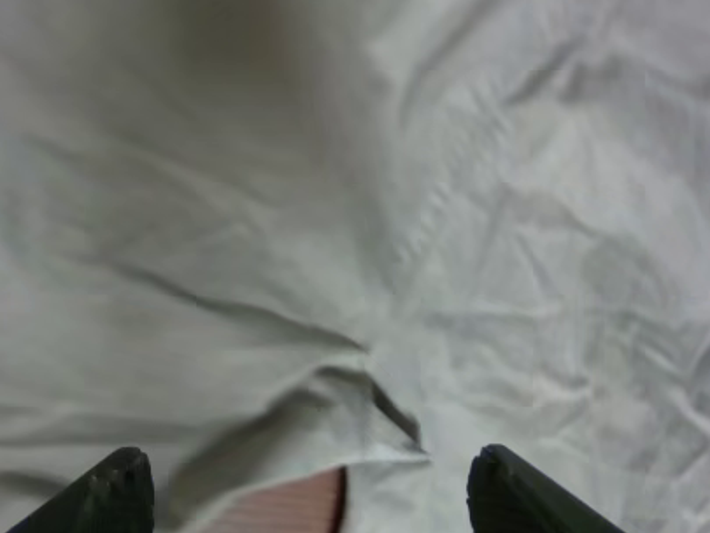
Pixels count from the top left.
Tell me how far into the scene the surface at column 654, row 71 sits, measured from the camera. Use m. Format: JSON
Answer:
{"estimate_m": 0.334}
How far is the surface at column 78, row 276 from the surface at column 270, row 120, in m? Format: JSON
Answer:
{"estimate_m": 0.100}
Is the surface at column 663, row 376 less than 0.7 m out from the lens? Format: JSON
Answer:
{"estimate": true}
What's the distance to the surface at column 214, row 516 from the camera position, in m? Format: JSON
Answer:
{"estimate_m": 0.224}
